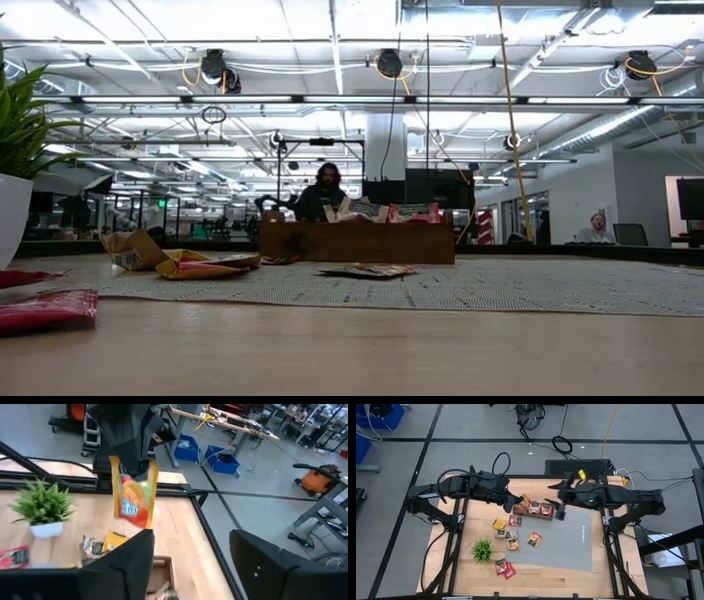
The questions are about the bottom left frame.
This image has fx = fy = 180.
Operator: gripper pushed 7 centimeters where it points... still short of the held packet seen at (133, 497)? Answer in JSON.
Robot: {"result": true}
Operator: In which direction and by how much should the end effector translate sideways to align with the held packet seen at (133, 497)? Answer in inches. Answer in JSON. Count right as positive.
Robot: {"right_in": -2.2}
